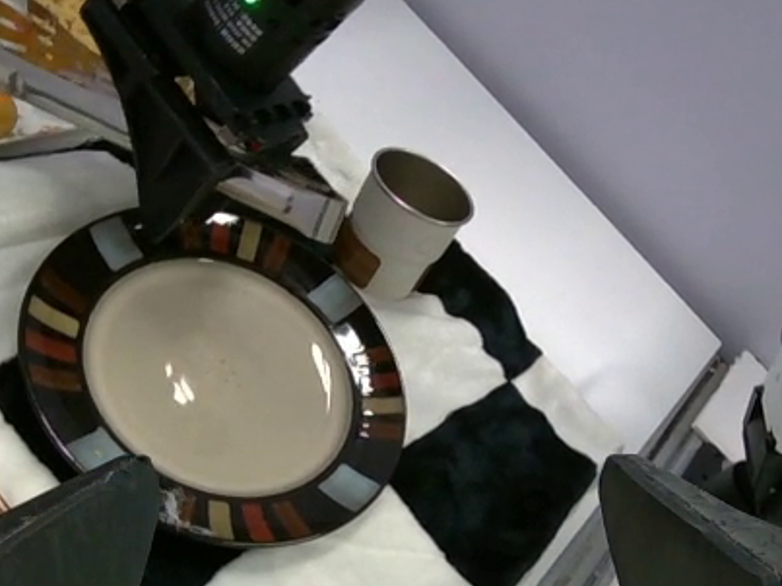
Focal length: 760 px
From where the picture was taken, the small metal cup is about 486 mm away.
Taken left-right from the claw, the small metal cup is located 10 mm right.
